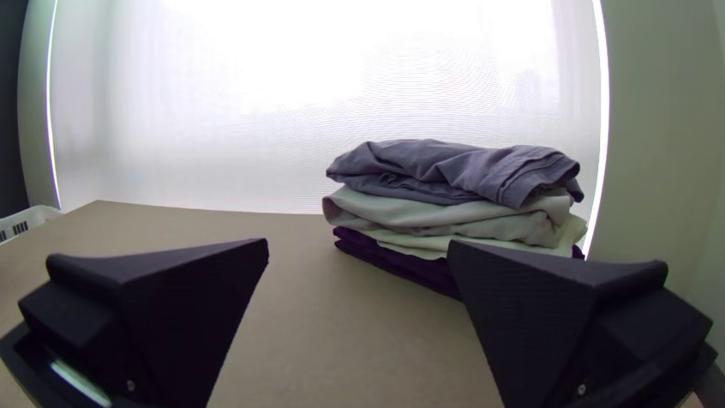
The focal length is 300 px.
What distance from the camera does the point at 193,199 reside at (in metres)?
0.68

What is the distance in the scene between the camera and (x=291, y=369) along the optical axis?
0.22m

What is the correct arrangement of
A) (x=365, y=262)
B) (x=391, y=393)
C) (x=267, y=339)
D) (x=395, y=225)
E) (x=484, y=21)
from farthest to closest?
(x=484, y=21) > (x=365, y=262) > (x=395, y=225) > (x=267, y=339) > (x=391, y=393)

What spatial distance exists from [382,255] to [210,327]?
0.31 m

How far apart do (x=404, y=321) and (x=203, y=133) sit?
621mm

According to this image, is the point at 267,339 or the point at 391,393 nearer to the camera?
the point at 391,393

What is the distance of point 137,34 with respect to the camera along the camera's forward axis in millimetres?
549

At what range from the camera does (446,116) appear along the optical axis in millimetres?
577

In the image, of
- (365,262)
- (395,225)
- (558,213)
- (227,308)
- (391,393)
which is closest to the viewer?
(227,308)

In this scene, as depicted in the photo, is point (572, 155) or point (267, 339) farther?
point (572, 155)

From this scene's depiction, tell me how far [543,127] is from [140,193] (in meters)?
1.09

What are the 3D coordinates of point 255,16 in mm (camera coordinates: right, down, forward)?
(-244, -417, 535)

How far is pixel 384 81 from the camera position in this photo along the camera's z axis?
566 millimetres

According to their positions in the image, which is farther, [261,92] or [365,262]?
[261,92]

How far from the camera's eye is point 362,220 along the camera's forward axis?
377mm

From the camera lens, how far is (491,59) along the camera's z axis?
53.1 centimetres

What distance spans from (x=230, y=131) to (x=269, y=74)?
0.532 feet

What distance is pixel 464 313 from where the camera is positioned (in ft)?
0.94

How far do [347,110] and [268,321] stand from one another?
1.469ft

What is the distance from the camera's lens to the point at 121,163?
26.62 inches

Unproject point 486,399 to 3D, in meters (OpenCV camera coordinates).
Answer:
(0.095, 0.156, 0.178)

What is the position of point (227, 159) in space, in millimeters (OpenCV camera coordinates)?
(-321, -101, 642)

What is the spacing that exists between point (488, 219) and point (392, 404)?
0.18 m
